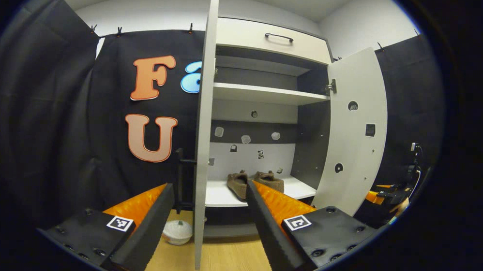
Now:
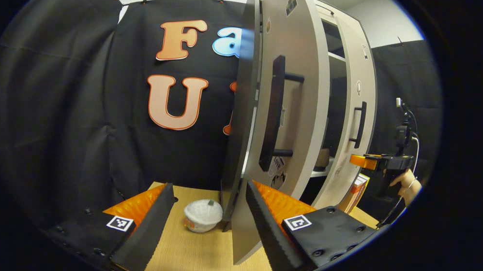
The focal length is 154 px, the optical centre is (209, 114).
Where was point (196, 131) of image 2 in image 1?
[170, 163]
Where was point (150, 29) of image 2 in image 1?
[125, 66]
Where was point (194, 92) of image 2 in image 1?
[166, 129]
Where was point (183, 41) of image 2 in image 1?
[154, 80]
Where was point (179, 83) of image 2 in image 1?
[152, 122]
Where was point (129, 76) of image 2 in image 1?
[110, 114]
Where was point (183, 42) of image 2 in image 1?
[154, 81]
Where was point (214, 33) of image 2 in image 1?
[182, 69]
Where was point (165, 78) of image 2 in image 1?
[140, 117]
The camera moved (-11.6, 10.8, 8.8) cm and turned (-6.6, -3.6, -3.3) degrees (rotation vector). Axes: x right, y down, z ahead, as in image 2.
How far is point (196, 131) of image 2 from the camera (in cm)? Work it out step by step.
Match in image 1: (170, 163)
Lens distortion: too large to triangulate
Estimated depth ≈ 78.7 cm
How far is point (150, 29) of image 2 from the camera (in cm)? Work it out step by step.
Match in image 1: (125, 66)
Lens distortion: too large to triangulate
Estimated depth ≈ 76.4 cm
